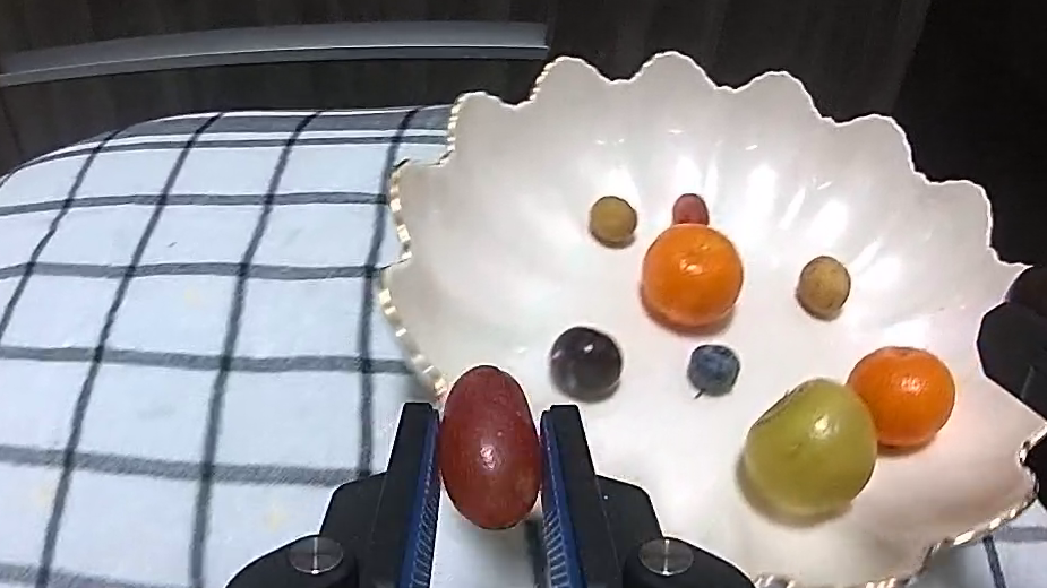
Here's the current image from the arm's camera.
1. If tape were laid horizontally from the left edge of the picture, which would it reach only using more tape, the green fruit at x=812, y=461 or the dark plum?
the green fruit
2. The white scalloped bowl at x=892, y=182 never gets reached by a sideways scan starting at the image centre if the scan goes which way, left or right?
left
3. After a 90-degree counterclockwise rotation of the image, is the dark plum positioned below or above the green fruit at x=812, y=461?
below
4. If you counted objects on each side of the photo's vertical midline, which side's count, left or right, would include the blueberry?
right
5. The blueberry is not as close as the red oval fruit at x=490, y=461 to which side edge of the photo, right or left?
left
